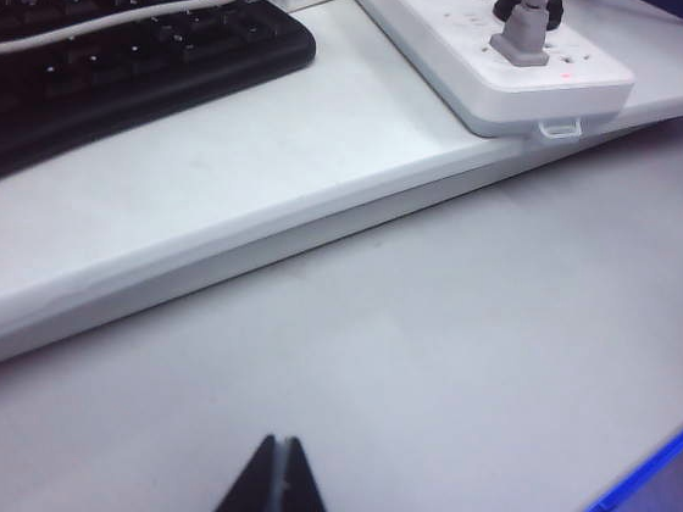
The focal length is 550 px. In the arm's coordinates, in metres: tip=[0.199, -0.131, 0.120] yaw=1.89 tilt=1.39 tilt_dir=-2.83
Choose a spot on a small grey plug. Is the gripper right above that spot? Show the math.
Small grey plug: pixel (523, 39)
Going straight down, the gripper lands: below the picture
Gap right in the picture: about 0.095 m
Gap up in the picture: about 0.209 m
Picture right, in the arm's axes = (cos(yaw), sin(yaw)) = (cos(1.89), sin(1.89)) = (-0.314, 0.949)
Picture up, in the arm's axes = (-sin(yaw), cos(yaw)) = (-0.949, -0.314)
Move = gap right * picture right + gap up * picture up = 0.095 * (-0.314, 0.949) + 0.209 * (-0.949, -0.314) = (-0.228, 0.025) m
Goal = tip + move = (0.199, -0.131) + (-0.228, 0.025) = (-0.029, -0.106) m
Length of the move = sqrt((-0.228)^2 + 0.025^2) = 0.229 m
Lined up (within 0.02 m)? 0.229 >= 0.02, so no
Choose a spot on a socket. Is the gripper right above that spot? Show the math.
Socket: pixel (484, 43)
Going straight down, the gripper lands: below the picture
Gap right in the picture: about 0.082 m
Gap up in the picture: about 0.223 m
Picture right, in the arm's axes = (cos(yaw), sin(yaw)) = (cos(1.89), sin(1.89)) = (-0.314, 0.949)
Picture up, in the arm's axes = (-sin(yaw), cos(yaw)) = (-0.949, -0.314)
Move = gap right * picture right + gap up * picture up = 0.082 * (-0.314, 0.949) + 0.223 * (-0.949, -0.314) = (-0.237, 0.008) m
Goal = tip + move = (0.199, -0.131) + (-0.237, 0.008) = (-0.038, -0.123) m
Length of the move = sqrt((-0.237)^2 + 0.008^2) = 0.237 m
Lined up (within 0.02 m)? 0.237 >= 0.02, so no
